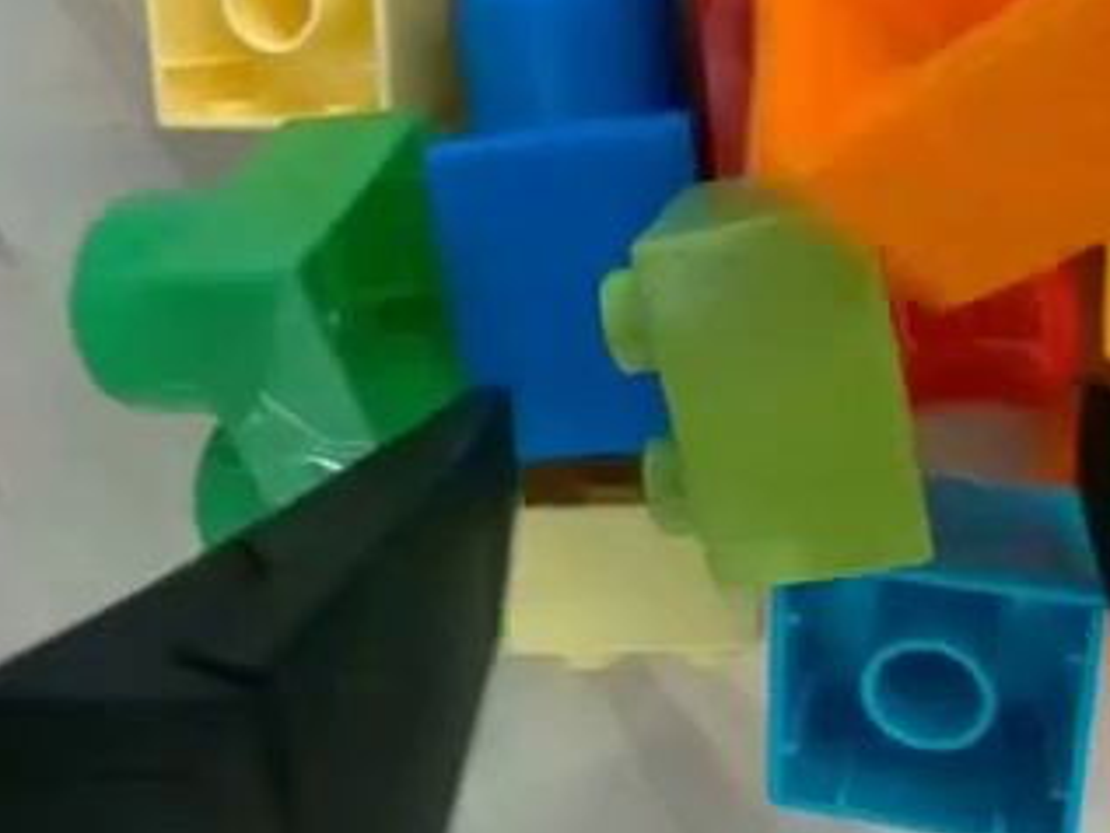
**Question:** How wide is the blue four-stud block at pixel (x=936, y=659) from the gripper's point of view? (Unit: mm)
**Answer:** 32 millimetres.

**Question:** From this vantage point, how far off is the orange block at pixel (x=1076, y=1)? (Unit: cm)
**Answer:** 6.0 centimetres.

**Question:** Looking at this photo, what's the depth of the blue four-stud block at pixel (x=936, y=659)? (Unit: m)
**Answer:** 0.118 metres.

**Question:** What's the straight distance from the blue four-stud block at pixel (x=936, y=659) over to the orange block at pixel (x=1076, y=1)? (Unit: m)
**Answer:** 0.080 metres.

